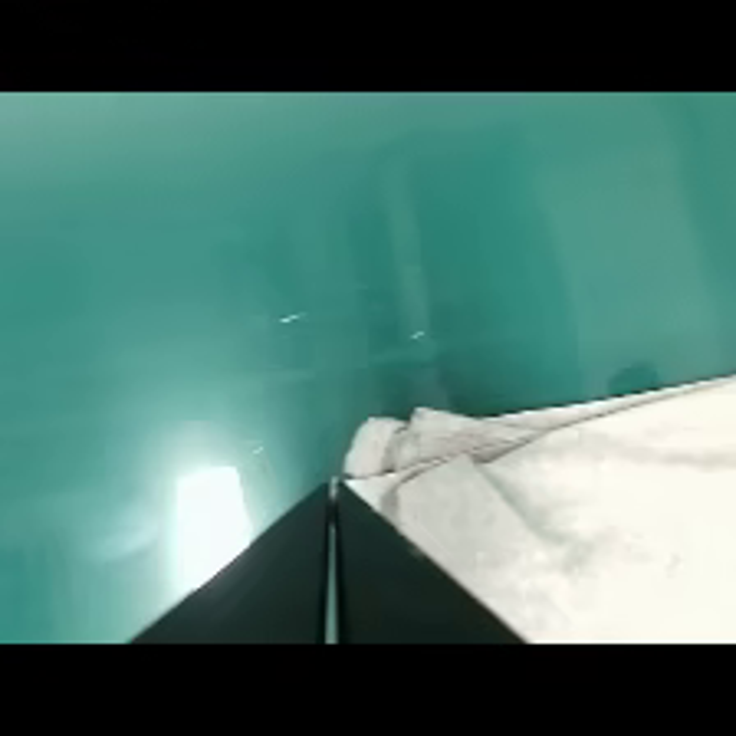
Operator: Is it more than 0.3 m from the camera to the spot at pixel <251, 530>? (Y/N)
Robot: Y
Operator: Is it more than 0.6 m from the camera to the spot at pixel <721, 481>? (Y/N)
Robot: N
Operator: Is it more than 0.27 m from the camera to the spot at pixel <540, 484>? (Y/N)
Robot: Y
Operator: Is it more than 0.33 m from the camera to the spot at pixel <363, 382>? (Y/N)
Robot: Y
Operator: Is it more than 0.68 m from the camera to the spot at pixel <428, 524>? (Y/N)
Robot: N
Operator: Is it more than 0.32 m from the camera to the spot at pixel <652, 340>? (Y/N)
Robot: Y
